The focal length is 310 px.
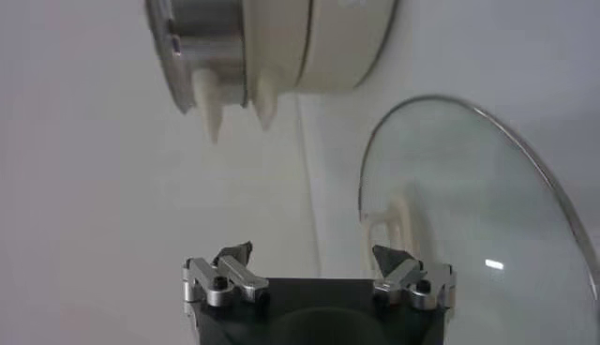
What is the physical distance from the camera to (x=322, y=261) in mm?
679

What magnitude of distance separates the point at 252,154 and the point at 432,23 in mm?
460

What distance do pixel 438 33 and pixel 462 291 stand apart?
222 millimetres

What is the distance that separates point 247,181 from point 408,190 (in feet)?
1.305

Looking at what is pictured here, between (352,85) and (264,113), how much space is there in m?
0.114

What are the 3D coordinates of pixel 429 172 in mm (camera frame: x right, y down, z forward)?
(121, -2, 290)

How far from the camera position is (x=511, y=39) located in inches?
7.66

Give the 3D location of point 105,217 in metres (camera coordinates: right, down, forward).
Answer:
(-0.380, 0.084, 0.593)

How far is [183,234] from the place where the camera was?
24.67 inches

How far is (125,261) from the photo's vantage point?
1.979ft

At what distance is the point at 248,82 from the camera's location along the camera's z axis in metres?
0.303

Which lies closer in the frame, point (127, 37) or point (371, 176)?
point (371, 176)

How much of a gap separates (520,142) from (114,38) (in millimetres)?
676

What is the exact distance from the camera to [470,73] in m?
0.229

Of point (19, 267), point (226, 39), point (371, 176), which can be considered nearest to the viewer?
point (226, 39)

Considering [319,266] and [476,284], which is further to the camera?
[319,266]

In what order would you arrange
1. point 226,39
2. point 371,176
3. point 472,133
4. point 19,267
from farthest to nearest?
point 19,267
point 371,176
point 226,39
point 472,133

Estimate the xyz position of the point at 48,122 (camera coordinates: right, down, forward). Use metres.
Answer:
(-0.471, -0.095, 0.567)

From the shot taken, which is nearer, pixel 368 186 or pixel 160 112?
pixel 368 186

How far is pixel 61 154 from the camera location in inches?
22.58

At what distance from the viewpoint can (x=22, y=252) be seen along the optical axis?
564 millimetres

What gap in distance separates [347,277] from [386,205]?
0.220 meters

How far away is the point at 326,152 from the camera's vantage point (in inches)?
21.49
